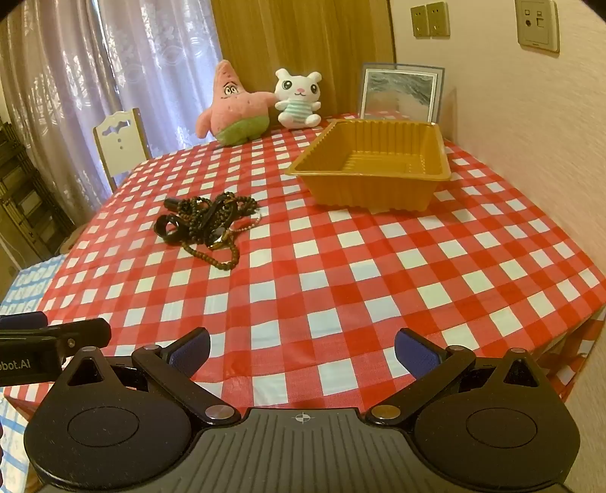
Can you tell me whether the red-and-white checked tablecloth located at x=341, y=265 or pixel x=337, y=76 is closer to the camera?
the red-and-white checked tablecloth located at x=341, y=265
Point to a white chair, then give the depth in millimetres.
x=121, y=142, 1330 millimetres
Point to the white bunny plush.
x=299, y=99
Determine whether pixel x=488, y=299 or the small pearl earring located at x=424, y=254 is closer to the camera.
I can't answer that: there isn't a small pearl earring in the photo.
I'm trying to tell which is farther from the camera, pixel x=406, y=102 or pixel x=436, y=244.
pixel x=406, y=102
